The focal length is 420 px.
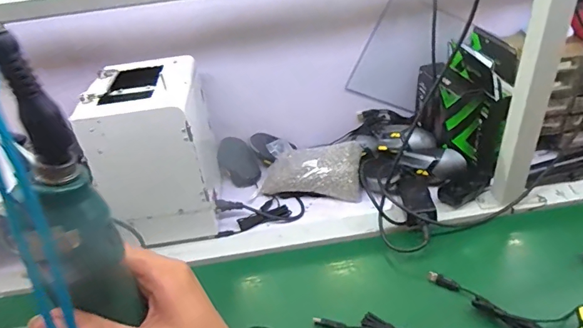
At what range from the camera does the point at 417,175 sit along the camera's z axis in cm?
83.5

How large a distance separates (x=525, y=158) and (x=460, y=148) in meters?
0.117

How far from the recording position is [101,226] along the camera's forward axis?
0.705 feet

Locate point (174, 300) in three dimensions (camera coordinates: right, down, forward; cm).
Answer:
(-7.1, 8.3, 25.4)

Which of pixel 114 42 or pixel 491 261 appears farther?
pixel 114 42

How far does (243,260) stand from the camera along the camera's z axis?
751 mm

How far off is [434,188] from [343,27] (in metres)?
0.370

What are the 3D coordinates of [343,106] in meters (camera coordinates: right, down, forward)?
(0.117, -0.131, 0.945)

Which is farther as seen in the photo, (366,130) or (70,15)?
(366,130)

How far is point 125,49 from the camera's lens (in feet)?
2.754

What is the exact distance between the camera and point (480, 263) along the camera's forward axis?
0.701m

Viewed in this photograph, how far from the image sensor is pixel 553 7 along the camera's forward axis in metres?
0.608

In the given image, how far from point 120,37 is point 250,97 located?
285mm

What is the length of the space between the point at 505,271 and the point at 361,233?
24.1cm

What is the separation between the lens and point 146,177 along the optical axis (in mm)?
709

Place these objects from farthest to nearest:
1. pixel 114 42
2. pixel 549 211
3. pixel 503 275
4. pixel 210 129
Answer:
1. pixel 210 129
2. pixel 114 42
3. pixel 549 211
4. pixel 503 275

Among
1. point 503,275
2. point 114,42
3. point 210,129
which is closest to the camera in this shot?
point 503,275

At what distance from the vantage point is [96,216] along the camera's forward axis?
0.212 metres

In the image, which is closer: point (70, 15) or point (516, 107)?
point (516, 107)

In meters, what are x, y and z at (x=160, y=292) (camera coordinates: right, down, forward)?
(-0.080, 0.078, 0.254)

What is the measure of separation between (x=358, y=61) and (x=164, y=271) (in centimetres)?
72.6

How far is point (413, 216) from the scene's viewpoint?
728 mm

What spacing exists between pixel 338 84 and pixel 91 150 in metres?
0.515
